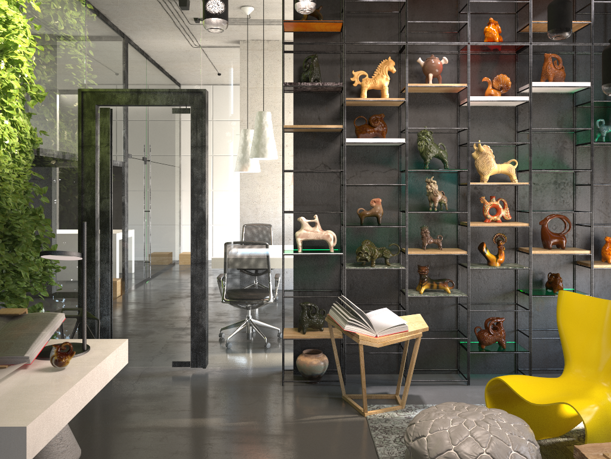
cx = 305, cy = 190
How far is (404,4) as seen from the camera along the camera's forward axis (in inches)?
169

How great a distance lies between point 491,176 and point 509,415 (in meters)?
2.20

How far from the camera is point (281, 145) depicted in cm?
455

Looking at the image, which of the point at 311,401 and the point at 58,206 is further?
the point at 58,206

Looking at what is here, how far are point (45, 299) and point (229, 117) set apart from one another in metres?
2.22

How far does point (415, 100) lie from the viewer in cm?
449

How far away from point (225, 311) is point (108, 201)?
138 centimetres

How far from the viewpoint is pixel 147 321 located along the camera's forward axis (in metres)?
4.56

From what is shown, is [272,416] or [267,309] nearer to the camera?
[272,416]

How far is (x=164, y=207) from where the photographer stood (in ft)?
15.0

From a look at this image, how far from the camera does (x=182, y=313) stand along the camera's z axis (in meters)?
4.57

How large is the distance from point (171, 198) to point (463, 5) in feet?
9.84

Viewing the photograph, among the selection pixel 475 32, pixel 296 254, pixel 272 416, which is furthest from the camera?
pixel 475 32

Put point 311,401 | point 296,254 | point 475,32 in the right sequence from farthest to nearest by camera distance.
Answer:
point 475,32, point 296,254, point 311,401

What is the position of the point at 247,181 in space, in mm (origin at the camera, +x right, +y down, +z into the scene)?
(-501, -84, 4546)

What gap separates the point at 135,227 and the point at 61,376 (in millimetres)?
2527

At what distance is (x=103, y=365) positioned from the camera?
2319 mm

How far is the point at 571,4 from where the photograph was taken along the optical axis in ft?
9.31

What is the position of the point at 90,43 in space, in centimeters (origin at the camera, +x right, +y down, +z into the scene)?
(-185, -127, 453)

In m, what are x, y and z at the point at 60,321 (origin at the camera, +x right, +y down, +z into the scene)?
(-1.17, 0.62, 2.52)

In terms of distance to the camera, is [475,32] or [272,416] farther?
[475,32]

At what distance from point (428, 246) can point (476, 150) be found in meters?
0.89

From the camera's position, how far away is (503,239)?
14.3ft
